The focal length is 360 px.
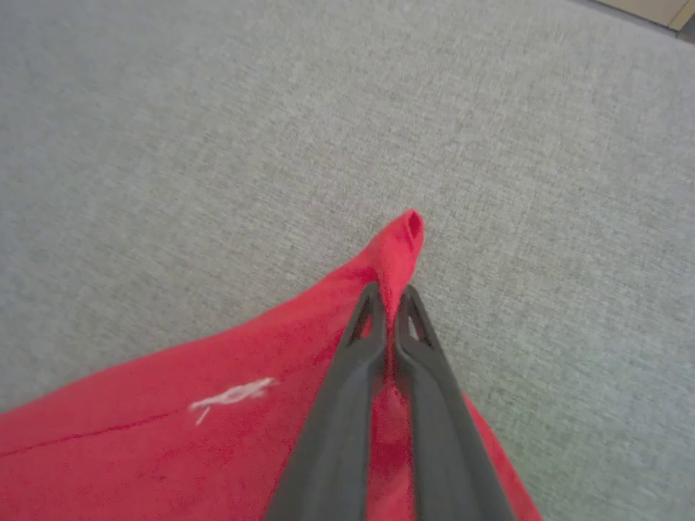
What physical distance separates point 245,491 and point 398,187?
0.11m

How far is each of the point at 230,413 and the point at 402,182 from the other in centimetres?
9.6

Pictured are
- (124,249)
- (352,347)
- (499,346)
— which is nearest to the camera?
(352,347)

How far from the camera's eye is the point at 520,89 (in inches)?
5.45

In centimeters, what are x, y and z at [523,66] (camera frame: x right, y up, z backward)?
(7.3, 8.1, -14.2)

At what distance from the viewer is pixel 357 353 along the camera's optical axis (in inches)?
3.13

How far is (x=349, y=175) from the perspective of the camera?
0.14 metres

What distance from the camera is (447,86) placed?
142 mm

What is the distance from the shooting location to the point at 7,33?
7.37 inches

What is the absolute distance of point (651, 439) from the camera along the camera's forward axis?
0.10 metres

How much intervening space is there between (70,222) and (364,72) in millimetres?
134

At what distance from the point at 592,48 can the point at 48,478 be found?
0.26 metres

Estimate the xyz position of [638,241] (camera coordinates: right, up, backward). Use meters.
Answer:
(0.101, 0.007, -0.115)

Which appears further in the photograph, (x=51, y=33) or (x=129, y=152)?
(x=51, y=33)

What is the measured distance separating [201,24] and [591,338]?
208 millimetres

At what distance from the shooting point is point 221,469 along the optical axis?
0.353 feet

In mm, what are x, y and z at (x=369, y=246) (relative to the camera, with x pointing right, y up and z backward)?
(8, 5, -118)

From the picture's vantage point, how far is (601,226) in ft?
0.39

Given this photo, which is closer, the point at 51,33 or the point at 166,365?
the point at 166,365

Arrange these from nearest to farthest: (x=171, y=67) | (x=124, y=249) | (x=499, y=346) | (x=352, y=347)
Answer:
(x=352, y=347) → (x=499, y=346) → (x=124, y=249) → (x=171, y=67)

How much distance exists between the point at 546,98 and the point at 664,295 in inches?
3.33

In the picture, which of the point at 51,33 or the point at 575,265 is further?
the point at 51,33

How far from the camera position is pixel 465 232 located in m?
0.12
